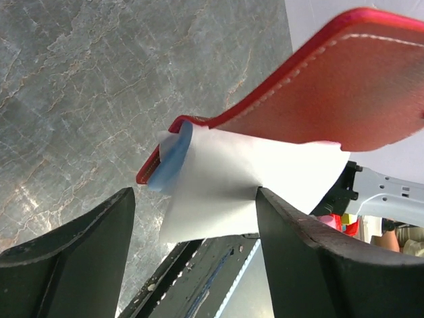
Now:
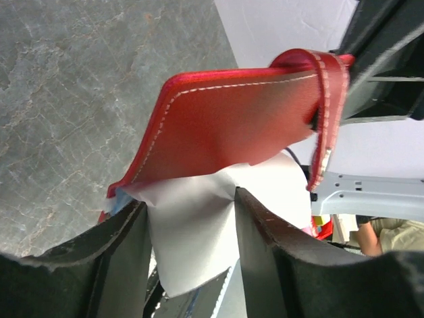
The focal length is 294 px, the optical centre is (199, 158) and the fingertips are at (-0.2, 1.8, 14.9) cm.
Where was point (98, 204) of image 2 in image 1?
[139, 166]
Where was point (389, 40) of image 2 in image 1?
out of view
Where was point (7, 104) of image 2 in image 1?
[67, 52]
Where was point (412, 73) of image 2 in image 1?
out of view
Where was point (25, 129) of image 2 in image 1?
[81, 80]
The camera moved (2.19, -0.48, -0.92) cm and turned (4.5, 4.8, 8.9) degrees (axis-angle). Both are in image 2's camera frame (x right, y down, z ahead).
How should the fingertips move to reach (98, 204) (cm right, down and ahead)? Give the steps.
Same point in image 1: (139, 166)
Lens distortion: small
Without the rotation = (139, 166) rotated by (-4.5, -4.8, -8.9) degrees = (116, 201)
Disparity in x = 116 - 98 = 18 px
Pixels from centre = 116 - 199 = -83 px
Depth = (focal length × move right - pixels from centre × move ahead) / disparity = (294 × 2.19 - (-83) × (-0.92)) / 18 = (643.86 - 76.36) / 18 = 567.5 / 18 = 31.5 cm
Right of the camera = (x - centre x) × depth / focal length = (98 - 199) × 31.5 / 294 = -10.8 cm
Down from the camera = (y - centre y) × depth / focal length = (204 - 158) × 31.5 / 294 = 4.9 cm
Offset = (right, down, depth) - fingertips = (-10.8, 4.9, 31.5) - (-0.2, 1.8, 14.9) = (-10.6, 3.1, 16.6) cm
Between the fingers? no
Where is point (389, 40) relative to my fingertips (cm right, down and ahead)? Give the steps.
Same point in image 1: out of view, so can't triangulate
Estimated depth ≈ 13.5 cm
Right of the camera ≈ 8.9 cm
Down from the camera ≈ -5.5 cm
Offset = (right, down, depth) - fingertips = (8.9, -5.5, 13.5) - (-0.2, 1.8, 14.9) = (9.1, -7.3, -1.4) cm
Between the fingers? no
